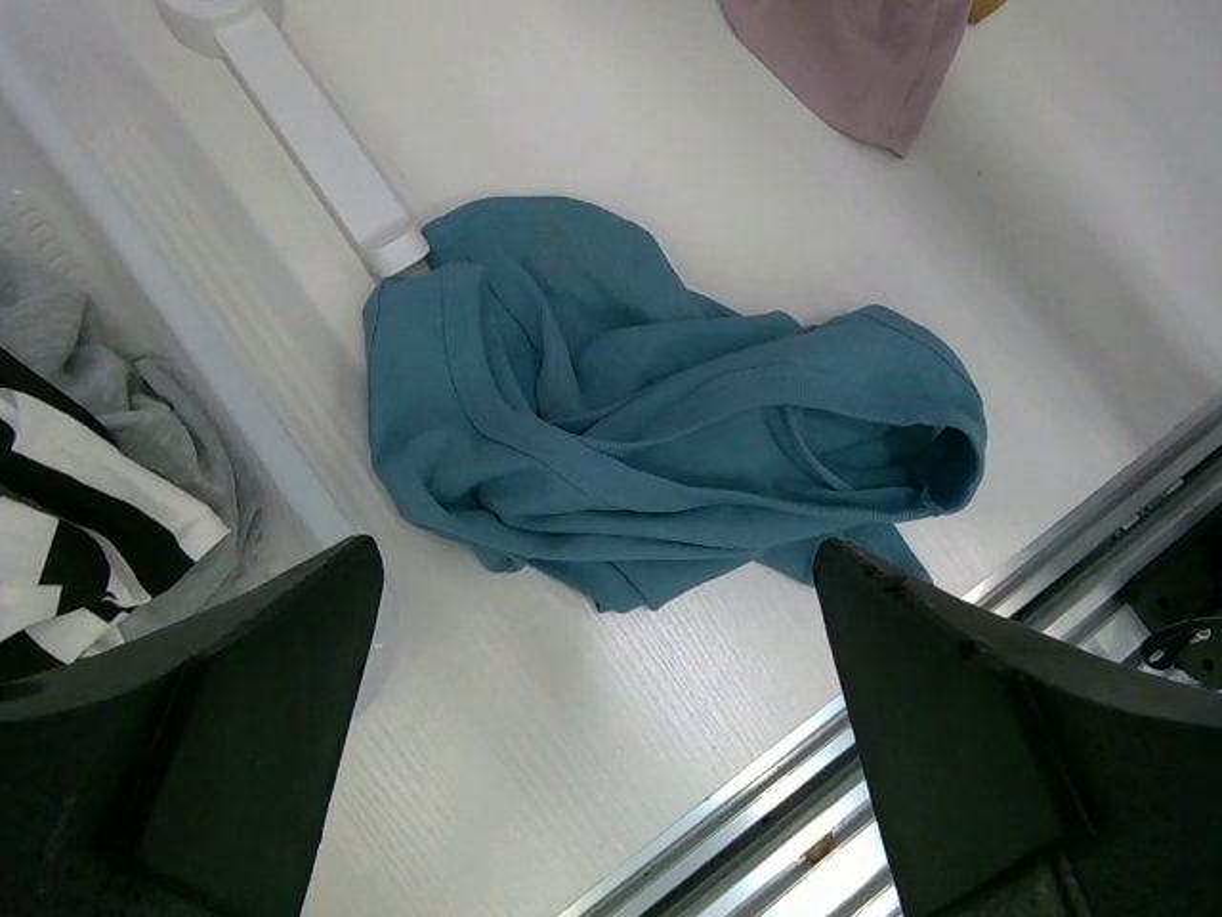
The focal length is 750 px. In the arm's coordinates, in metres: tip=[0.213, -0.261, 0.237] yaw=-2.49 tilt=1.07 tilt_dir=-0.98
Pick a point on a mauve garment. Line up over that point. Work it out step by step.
Mauve garment: pixel (867, 62)
Going straight down, the gripper lands at: (550, 592)
Error right in the picture ≈ 0.172 m
Error up in the picture ≈ 0.304 m
Picture right, in the arm's axes = (cos(yaw), sin(yaw)) = (cos(-2.49), sin(-2.49)) = (-0.795, -0.606)
Picture up, in the arm's axes = (-sin(yaw), cos(yaw)) = (0.606, -0.795)
Move = error right × picture right + error up × picture up = 0.172 × (-0.795, -0.606) + 0.304 × (0.606, -0.795) = (0.047, -0.346) m
New position = tip + move = (0.213, -0.261) + (0.047, -0.346) = (0.260, -0.607) m
Length of the move = √(0.047² + (-0.346)²) = 0.349 m
Lined up before the move (within 0.02 m)? 0.349 ≥ 0.02, so no
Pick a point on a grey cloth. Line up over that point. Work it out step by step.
Grey cloth: pixel (52, 325)
Going straight down, the gripper lands at: (550, 592)
Error right in the picture ≈ -0.202 m
Error up in the picture ≈ 0.096 m
Picture right, in the arm's axes = (cos(yaw), sin(yaw)) = (cos(-2.49), sin(-2.49)) = (-0.795, -0.606)
Picture up, in the arm's axes = (-sin(yaw), cos(yaw)) = (0.606, -0.795)
Move = error right × picture right + error up × picture up = -0.202 × (-0.795, -0.606) + 0.096 × (0.606, -0.795) = (0.219, 0.046) m
New position = tip + move = (0.213, -0.261) + (0.219, 0.046) = (0.432, -0.215) m
Length of the move = √(0.219² + 0.046²) = 0.224 m
Lined up before the move (within 0.02 m)? 0.224 ≥ 0.02, so no
